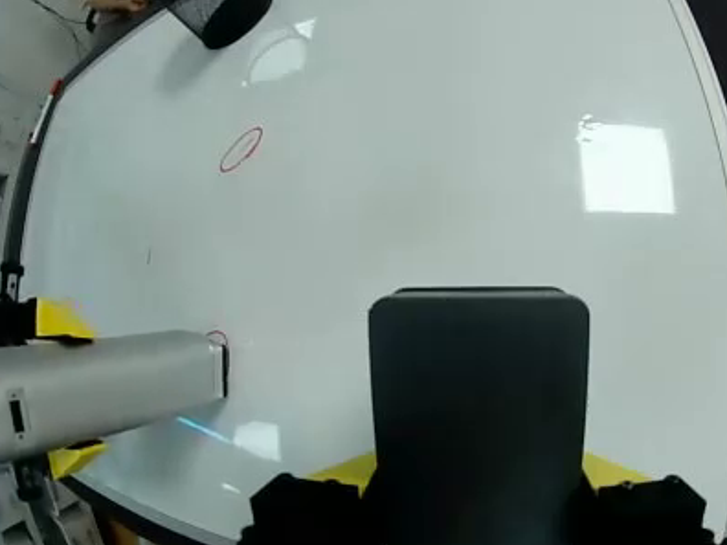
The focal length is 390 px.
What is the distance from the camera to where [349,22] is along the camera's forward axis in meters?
0.266

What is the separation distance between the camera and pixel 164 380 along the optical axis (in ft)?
0.644

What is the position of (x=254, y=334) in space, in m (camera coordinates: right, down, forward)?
(-0.075, 0.040, 0.253)

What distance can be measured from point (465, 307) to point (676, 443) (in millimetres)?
194

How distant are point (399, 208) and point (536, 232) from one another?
0.265ft

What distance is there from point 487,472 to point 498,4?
0.297 meters

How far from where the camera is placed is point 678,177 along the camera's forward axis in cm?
17.0

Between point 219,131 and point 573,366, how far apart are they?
1.014ft

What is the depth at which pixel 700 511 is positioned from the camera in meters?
0.044

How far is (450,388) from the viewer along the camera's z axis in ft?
0.254

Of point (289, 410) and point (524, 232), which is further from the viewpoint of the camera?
point (289, 410)

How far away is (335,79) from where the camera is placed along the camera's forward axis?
259 millimetres

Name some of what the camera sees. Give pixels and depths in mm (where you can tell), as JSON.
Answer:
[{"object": "eraser", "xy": [480, 456], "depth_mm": 75}, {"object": "probe", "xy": [87, 389]}]

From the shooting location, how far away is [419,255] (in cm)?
21.9

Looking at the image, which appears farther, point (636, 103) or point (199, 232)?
point (199, 232)

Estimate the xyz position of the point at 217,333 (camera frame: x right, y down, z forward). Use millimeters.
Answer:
(-108, 40, 264)

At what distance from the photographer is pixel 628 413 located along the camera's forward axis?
16.6 cm

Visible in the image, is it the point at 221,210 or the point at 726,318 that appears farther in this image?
the point at 221,210
